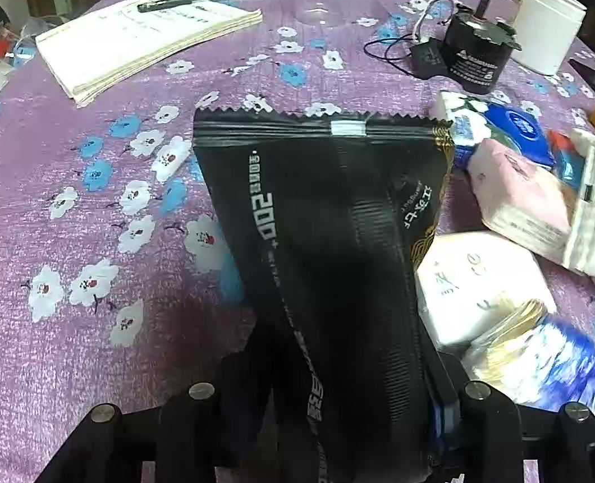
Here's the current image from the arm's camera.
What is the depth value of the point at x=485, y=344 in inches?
around 3.9 in
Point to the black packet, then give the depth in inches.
x=334, y=272, 3.0 in
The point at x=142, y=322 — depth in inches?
around 5.0 in
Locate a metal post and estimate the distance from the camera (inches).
no metal post in view
